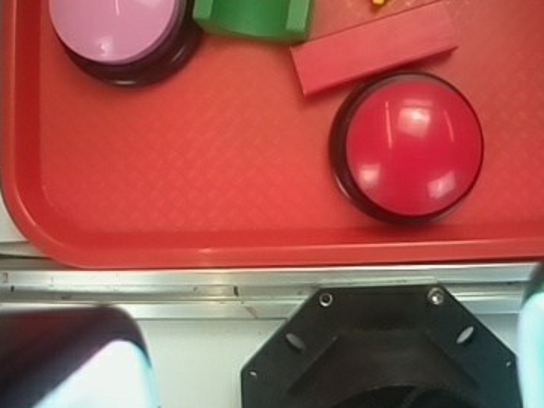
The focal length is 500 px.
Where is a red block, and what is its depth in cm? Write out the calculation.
Position in the image: (375, 45)
Edges: (366, 23), (382, 71)
Size in the image = √((382 − 366)² + (71 − 23)²) = 51 px
True size ≈ 2.8 cm
Distance = focal length × true size ÷ size in the image = 500 × 2.8 ÷ 51 = 27.5 cm
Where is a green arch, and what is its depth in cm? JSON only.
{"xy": [255, 5], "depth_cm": 27.5}
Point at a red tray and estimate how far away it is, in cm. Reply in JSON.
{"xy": [110, 197], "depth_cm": 28.5}
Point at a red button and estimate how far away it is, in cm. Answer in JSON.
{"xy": [410, 143], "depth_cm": 25.8}
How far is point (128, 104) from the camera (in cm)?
28.7
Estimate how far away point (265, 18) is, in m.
0.276
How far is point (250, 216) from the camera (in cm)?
28.5
